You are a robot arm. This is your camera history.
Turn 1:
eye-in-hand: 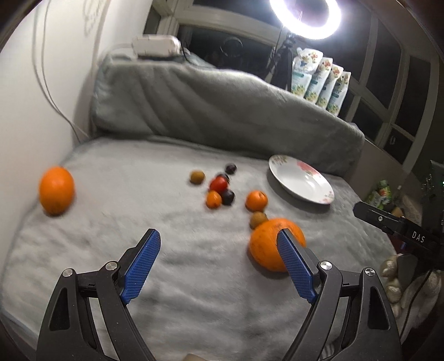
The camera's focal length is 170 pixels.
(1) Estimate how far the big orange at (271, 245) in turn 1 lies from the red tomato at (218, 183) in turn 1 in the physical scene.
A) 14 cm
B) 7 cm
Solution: A
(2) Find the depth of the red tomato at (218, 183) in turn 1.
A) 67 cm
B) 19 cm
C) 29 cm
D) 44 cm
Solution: C
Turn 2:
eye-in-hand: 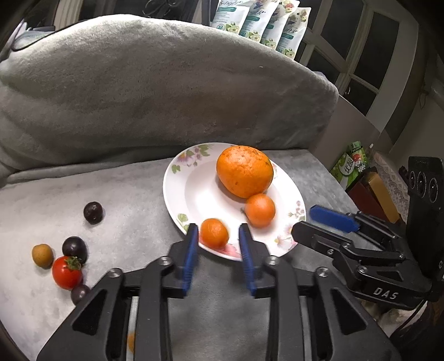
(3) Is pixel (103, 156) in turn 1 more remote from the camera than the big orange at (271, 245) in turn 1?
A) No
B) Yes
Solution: B
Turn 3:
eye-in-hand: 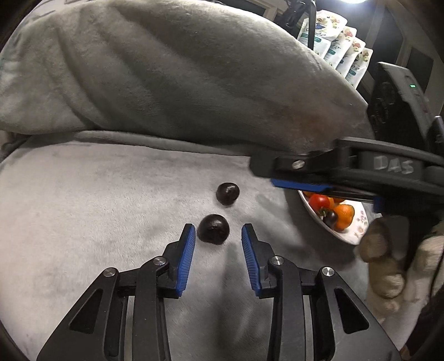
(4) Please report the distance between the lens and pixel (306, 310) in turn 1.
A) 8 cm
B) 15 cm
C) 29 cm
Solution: B
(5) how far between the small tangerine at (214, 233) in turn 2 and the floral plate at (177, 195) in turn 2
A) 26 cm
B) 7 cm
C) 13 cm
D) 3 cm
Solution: B
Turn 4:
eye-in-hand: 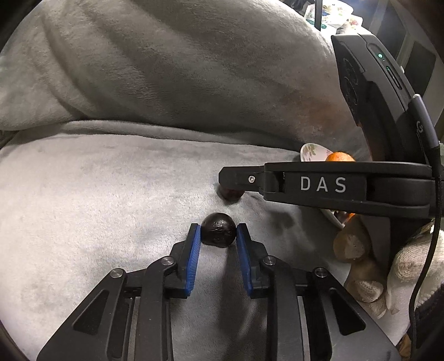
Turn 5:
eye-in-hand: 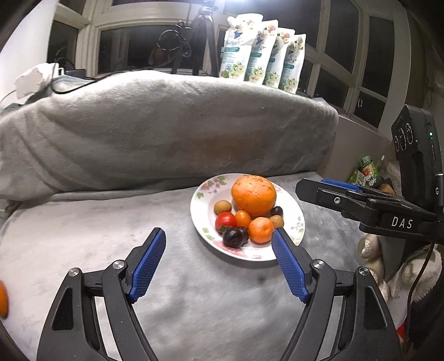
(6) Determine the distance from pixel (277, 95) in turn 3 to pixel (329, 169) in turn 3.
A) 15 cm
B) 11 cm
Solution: A
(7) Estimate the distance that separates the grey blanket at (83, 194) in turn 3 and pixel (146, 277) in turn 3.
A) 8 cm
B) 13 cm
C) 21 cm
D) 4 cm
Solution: B
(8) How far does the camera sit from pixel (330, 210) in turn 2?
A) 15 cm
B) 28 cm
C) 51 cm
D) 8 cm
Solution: A
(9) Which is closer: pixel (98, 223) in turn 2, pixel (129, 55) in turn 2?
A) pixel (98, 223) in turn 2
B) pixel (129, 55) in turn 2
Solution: B
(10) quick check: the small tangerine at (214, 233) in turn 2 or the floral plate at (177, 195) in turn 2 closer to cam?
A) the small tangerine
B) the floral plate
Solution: A
